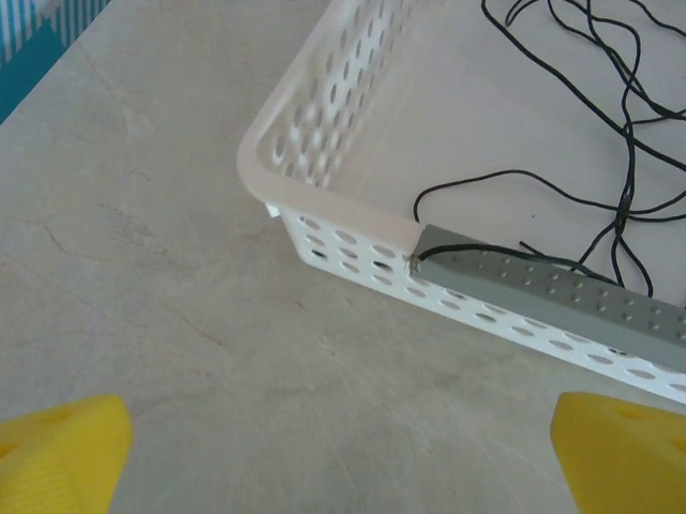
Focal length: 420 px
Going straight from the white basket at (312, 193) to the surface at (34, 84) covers 12.9 inches.
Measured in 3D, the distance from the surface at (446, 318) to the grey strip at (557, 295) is 3.4 inches.
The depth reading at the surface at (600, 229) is 8.0 inches.
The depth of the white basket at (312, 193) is 5.0 inches.
